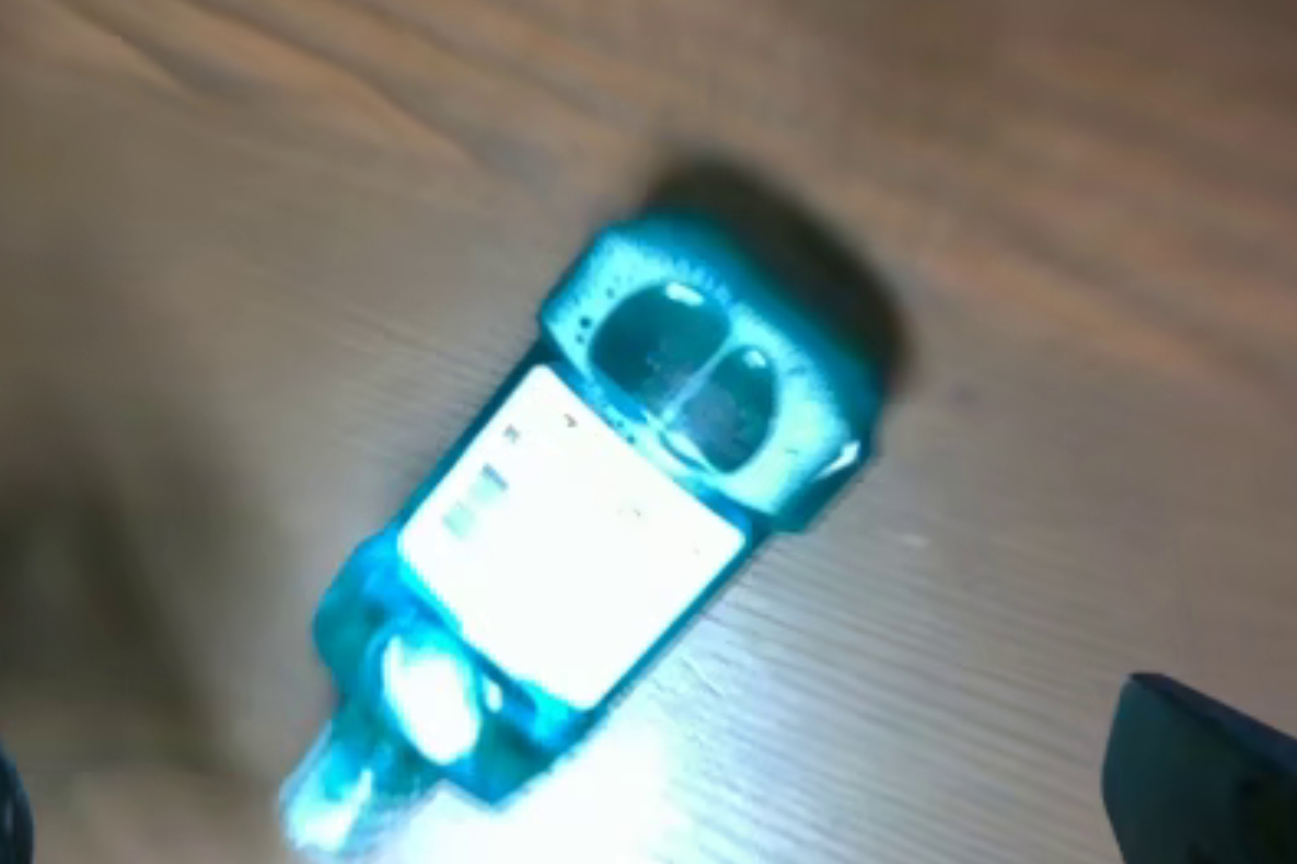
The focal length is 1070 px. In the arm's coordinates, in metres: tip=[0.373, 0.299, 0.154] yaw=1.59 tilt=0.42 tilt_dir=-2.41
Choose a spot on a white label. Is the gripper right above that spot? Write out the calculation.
White label: at (566, 550)
Going straight down, the gripper lands at: (713, 518)
Gap right in the picture ≈ -0.031 m
Gap up in the picture ≈ -0.008 m
Picture right, in the arm's axes = (cos(yaw), sin(yaw)) = (cos(1.59), sin(1.59)) = (-0.019, 1.000)
Picture up, in the arm's axes = (-sin(yaw), cos(yaw)) = (-1.000, -0.019)
Move = gap right * picture right + gap up * picture up = -0.031 * (-0.019, 1.000) + (-0.008) * (-1.000, -0.019) = (0.009, -0.031) m
New position = tip + move = (0.373, 0.299) + (0.009, -0.031) = (0.382, 0.268) m
Length of the move = sqrt(0.009^2 + (-0.031)^2) = 0.032 m
Lined up (within 0.02 m)? 0.032 >= 0.02, so no
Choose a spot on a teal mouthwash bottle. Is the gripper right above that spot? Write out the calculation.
Teal mouthwash bottle: at (661, 445)
Going straight down, the gripper lands at: (713, 518)
Gap right in the picture ≈ -0.011 m
Gap up in the picture ≈ 0.014 m
Picture right, in the arm's axes = (cos(yaw), sin(yaw)) = (cos(1.59), sin(1.59)) = (-0.019, 1.000)
Picture up, in the arm's axes = (-sin(yaw), cos(yaw)) = (-1.000, -0.019)
Move = gap right * picture right + gap up * picture up = -0.011 * (-0.019, 1.000) + 0.014 * (-1.000, -0.019) = (-0.014, -0.011) m
New position = tip + move = (0.373, 0.299) + (-0.014, -0.011) = (0.359, 0.288) m
Length of the move = sqrt((-0.014)^2 + (-0.011)^2) = 0.018 m
Lined up (within 0.02 m)? 0.018 < 0.02, so yes
